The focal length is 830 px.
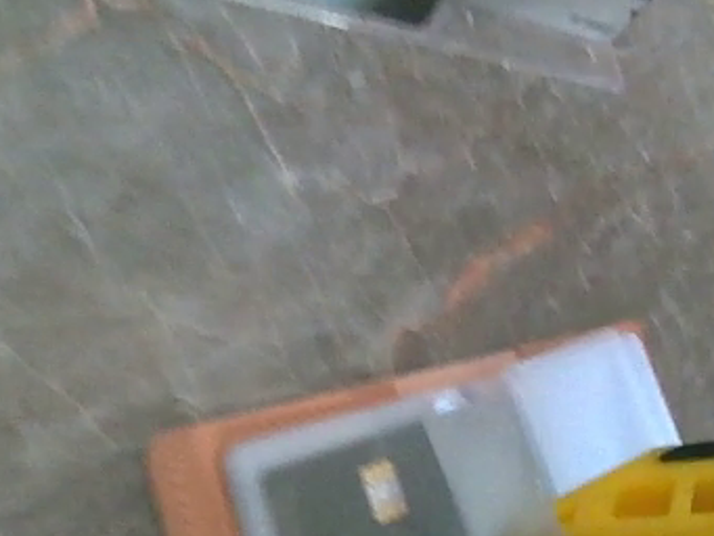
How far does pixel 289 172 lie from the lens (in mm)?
184

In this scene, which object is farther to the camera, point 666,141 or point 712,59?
point 712,59

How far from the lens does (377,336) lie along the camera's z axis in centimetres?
18.4

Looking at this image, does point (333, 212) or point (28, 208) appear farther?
point (333, 212)

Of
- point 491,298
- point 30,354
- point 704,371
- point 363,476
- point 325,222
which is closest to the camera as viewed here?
point 30,354

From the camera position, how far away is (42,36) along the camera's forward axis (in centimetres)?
15.7

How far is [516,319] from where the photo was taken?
21.7cm

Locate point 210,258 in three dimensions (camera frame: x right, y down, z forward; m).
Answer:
(-0.029, -0.002, 0.164)

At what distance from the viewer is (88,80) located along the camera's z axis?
16.0 centimetres

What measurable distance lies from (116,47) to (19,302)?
58 millimetres

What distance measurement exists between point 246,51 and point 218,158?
3.0cm

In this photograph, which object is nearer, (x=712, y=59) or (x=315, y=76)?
(x=315, y=76)

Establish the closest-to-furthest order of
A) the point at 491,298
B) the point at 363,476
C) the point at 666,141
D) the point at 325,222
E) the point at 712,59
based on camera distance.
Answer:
the point at 363,476 → the point at 325,222 → the point at 491,298 → the point at 666,141 → the point at 712,59

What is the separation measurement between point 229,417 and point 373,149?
81 millimetres

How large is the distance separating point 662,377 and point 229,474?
0.16 meters

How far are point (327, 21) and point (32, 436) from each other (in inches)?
4.94

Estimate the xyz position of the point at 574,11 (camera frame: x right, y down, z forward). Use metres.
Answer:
(0.070, -0.082, 0.269)

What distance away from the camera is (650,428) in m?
0.22

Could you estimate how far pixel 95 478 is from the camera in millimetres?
134

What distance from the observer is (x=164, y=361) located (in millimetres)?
150

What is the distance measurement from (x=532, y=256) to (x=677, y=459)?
0.298 ft

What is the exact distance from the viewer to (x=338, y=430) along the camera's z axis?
6.37 inches

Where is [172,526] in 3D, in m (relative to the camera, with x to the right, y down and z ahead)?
(-0.032, 0.045, 0.139)
